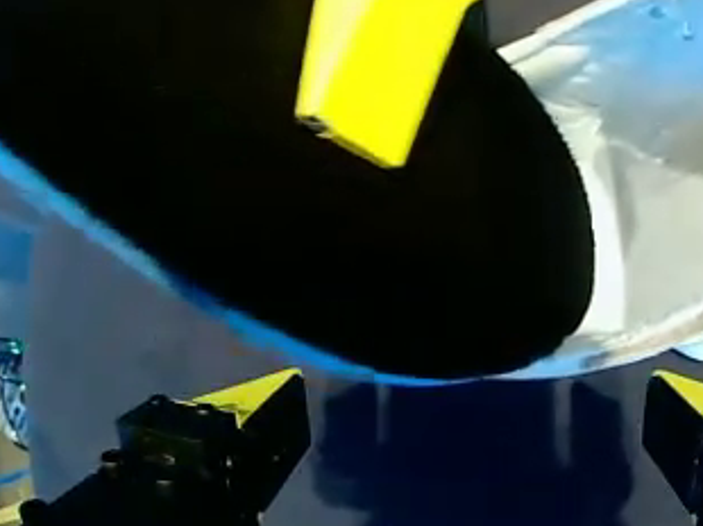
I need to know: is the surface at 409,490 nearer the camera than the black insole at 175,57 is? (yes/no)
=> no
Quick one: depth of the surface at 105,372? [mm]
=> 245mm
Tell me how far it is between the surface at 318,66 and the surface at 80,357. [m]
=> 0.259m
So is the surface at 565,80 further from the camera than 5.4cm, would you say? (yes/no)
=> yes
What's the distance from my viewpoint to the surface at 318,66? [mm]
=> 68mm
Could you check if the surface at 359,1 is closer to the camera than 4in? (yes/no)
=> yes
